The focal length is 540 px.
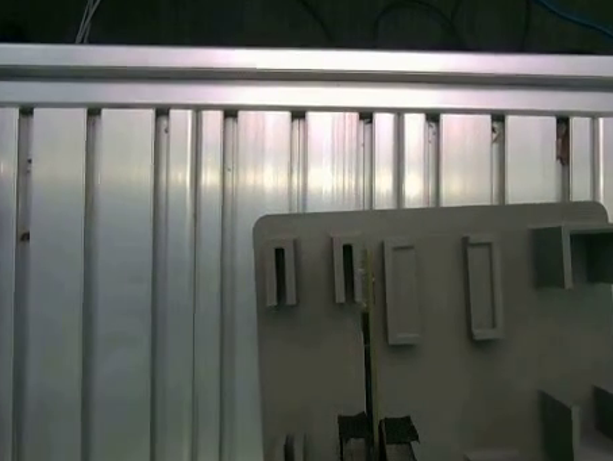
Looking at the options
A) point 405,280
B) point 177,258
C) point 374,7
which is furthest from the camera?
point 374,7

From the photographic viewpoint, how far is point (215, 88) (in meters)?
0.319

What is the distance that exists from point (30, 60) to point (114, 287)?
0.141 metres

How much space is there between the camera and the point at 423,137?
1.030ft

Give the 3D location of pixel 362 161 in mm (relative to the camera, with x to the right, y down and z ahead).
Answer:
(33, -41, 316)

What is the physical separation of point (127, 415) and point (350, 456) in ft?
0.723

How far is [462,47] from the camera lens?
1.145 meters

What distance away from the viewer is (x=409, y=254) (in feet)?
0.976

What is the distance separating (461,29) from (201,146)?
0.999 metres

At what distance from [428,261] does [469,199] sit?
4.5 centimetres

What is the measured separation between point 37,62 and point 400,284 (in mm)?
246

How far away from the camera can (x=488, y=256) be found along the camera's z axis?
29.6cm

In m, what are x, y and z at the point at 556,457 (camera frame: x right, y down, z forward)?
(0.137, 0.124, 0.281)

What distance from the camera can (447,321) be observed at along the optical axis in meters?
0.300

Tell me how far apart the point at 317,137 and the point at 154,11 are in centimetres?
101.7

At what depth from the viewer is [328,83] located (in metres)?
0.325

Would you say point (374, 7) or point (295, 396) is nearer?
point (295, 396)

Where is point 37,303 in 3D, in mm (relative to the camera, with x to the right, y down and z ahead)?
(-155, 42, 318)

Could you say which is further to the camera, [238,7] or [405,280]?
[238,7]

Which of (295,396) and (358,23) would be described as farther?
(358,23)

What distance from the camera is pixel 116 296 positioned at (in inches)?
12.46

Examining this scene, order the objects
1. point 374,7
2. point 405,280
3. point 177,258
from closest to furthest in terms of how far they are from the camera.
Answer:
point 405,280
point 177,258
point 374,7

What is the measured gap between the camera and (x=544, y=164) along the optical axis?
0.310 metres
